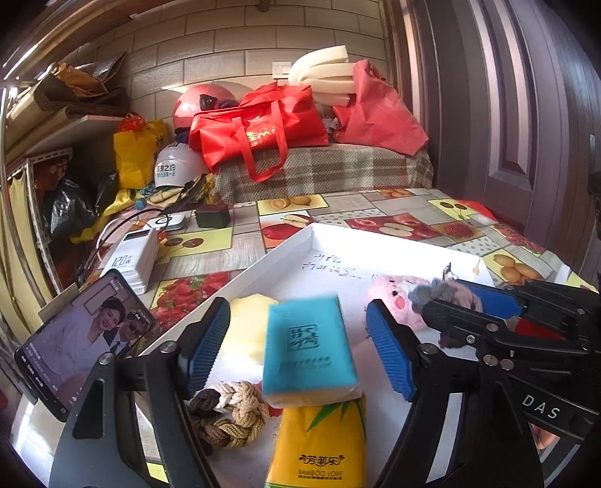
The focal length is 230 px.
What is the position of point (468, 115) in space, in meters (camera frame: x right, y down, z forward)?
(0.681, -0.522, 0.623)

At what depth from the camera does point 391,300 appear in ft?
0.593

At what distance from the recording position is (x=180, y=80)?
720mm

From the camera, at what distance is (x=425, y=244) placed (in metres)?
0.264

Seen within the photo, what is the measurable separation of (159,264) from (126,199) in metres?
0.524

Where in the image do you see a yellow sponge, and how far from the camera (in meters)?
(244, 327), 0.174 meters

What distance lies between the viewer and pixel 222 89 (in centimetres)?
66.4

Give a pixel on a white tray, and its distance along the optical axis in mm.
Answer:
[288, 243], 289 mm

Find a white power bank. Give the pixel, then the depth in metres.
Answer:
[134, 259], 0.259 metres

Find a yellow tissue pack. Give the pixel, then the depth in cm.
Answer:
(320, 443), 8.9 cm

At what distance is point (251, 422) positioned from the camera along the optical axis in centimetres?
10.7

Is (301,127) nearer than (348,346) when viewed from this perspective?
No

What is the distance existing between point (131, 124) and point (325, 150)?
0.663m

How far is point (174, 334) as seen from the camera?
0.154 metres

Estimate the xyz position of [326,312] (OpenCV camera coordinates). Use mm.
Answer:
(20, 46, 153)

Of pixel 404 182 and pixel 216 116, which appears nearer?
pixel 216 116

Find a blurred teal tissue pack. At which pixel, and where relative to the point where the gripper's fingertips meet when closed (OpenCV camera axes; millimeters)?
(310,345), offset (8, 25, -2)

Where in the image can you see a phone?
[82,341]

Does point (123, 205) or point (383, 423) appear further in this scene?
point (123, 205)

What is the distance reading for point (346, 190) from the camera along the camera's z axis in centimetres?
71.4

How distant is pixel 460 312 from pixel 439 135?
829mm

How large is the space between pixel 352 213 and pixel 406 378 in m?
0.443

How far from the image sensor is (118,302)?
17.0cm
